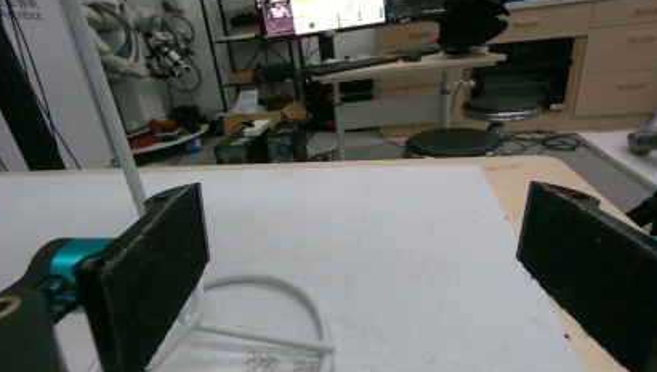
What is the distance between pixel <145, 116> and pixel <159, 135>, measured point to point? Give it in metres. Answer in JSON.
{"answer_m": 0.24}
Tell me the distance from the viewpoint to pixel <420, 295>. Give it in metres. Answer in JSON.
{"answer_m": 0.23}
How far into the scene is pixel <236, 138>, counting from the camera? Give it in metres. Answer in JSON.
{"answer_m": 1.75}
